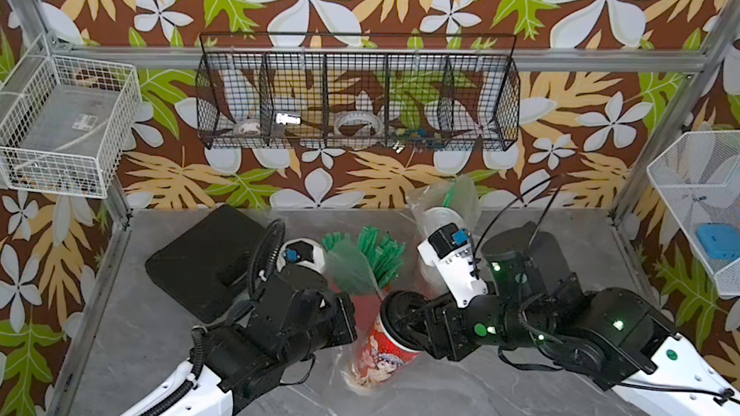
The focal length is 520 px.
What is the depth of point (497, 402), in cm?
93.5
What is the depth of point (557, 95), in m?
1.035
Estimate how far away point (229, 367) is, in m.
0.535
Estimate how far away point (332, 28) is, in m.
0.920
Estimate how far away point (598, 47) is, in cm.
95.0
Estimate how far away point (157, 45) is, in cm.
94.6
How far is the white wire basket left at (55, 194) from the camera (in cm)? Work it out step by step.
True span ≈ 14.6 cm
Edges: (6, 188), (104, 199)
Span in the image = √((104 − 6)² + (199 − 188)²) = 99 px
Distance from the camera = focal length × true span ÷ span in the image = 520 × 14.6 ÷ 99 = 76.7 cm
